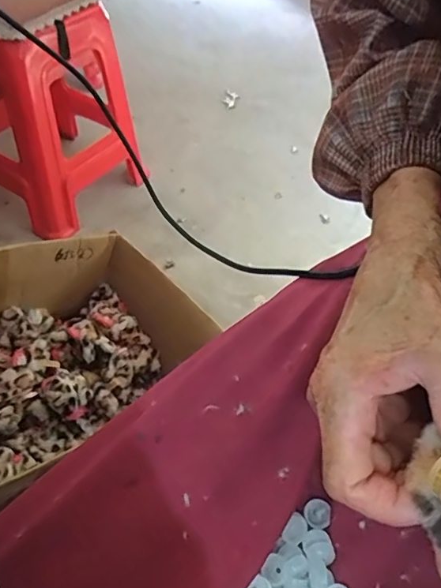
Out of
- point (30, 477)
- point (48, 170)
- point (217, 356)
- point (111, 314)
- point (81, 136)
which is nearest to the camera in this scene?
point (217, 356)

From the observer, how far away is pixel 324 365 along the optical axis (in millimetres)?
219

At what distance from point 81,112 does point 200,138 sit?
389 mm

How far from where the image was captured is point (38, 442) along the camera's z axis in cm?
80.4

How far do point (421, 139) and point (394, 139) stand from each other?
0.01 m

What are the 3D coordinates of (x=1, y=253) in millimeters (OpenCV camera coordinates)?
(-365, -67, 834)

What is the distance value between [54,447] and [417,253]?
72.4 cm

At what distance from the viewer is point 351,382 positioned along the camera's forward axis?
0.692 ft

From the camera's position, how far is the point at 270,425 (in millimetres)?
305

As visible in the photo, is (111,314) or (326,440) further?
(111,314)

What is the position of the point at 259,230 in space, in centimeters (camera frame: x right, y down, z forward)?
(10.4, -16.9, 135.9)

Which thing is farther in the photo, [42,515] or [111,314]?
[111,314]

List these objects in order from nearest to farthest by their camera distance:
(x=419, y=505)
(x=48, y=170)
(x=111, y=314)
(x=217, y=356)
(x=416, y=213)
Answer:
(x=419, y=505), (x=416, y=213), (x=217, y=356), (x=111, y=314), (x=48, y=170)

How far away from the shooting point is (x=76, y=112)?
154.0 cm

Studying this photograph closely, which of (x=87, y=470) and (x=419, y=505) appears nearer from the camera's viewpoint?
(x=419, y=505)

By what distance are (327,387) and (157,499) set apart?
0.432 feet

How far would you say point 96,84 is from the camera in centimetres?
184.8

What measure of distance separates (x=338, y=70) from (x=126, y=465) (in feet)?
0.97

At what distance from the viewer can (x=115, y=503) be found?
11.14 inches

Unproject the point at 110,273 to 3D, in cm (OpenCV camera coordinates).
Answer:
(-22.2, -4.1, 101.4)

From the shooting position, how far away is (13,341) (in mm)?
876

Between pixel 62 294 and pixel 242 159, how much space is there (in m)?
0.82

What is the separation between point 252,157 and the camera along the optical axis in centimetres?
158.1
